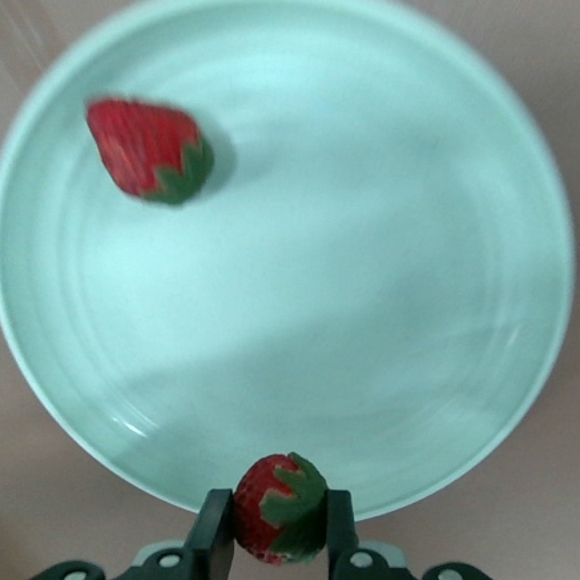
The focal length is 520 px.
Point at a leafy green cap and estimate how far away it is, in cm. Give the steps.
Pixel: (281, 510)
Opposite edges: (292, 560), (295, 454)
Apparent span = √((295 - 292)² + (560 - 454)²) = 106 px
Actual span ≈ 2.9 cm
Depth = focal length · actual span / apparent span = 520 · 2.9 / 106 = 14.2 cm
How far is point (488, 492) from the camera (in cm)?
24.4
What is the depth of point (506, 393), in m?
0.196
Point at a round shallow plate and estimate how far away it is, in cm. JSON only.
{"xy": [413, 266], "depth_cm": 19.3}
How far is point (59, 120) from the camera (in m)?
0.162
